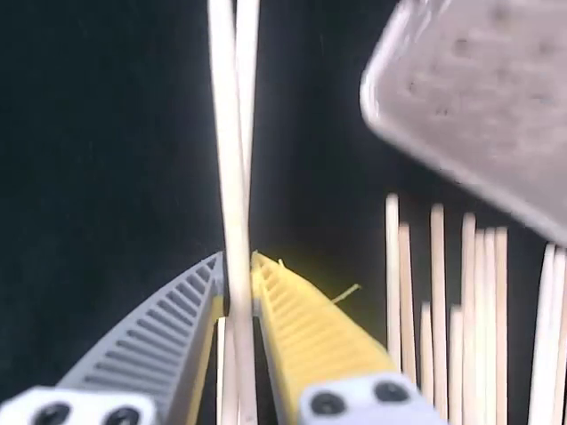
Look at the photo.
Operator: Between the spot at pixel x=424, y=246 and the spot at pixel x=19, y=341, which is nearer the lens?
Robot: Closer: the spot at pixel x=19, y=341
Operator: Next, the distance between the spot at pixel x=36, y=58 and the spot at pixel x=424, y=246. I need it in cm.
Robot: About 18.4 cm apart.
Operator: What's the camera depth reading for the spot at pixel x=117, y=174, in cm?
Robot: 16.4 cm or so.
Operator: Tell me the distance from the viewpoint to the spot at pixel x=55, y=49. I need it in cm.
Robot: About 16.5 cm from the camera.
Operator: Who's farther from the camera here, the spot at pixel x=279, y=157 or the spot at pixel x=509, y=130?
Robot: Probably the spot at pixel x=279, y=157.
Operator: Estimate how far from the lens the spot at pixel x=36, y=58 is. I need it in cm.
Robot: 16.3 cm, roughly.
